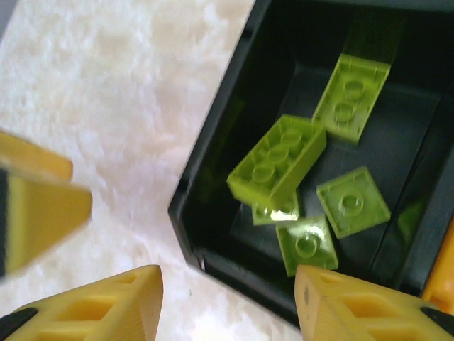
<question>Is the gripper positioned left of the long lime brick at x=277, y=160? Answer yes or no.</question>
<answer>yes</answer>
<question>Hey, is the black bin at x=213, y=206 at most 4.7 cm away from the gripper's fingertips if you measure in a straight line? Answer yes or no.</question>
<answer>no</answer>
